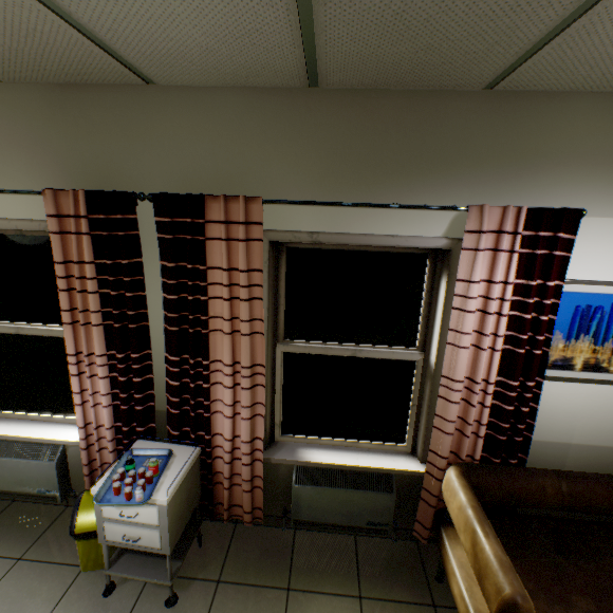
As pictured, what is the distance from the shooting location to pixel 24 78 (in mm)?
2045

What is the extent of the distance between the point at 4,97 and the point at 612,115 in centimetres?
378

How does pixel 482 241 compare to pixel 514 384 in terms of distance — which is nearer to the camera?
pixel 482 241

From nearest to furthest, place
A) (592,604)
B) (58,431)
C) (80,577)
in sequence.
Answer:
1. (592,604)
2. (80,577)
3. (58,431)

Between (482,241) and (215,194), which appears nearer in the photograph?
(482,241)

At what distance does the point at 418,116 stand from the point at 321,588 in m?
3.21

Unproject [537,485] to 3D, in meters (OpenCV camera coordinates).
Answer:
(1.49, 1.15, 2.21)

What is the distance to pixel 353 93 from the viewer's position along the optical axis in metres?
2.05

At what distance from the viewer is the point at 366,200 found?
2.19 metres

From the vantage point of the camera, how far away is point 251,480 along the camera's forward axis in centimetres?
255

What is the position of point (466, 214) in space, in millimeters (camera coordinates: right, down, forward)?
(1024, -594, 2178)

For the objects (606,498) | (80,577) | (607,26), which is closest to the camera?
(607,26)

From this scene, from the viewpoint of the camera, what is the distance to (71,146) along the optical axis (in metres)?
2.23

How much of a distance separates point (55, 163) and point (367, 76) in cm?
209

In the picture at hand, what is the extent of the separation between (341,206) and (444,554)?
7.54ft

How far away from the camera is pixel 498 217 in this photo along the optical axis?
2036 mm

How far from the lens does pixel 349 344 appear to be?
8.60 ft

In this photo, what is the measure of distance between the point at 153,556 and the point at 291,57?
3.17 meters

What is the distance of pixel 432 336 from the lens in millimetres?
2457

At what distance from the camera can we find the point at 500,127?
2.05 metres

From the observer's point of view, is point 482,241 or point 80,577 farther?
point 80,577

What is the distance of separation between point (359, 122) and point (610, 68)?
122 cm

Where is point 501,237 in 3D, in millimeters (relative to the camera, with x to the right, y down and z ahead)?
(1156, -413, 2023)
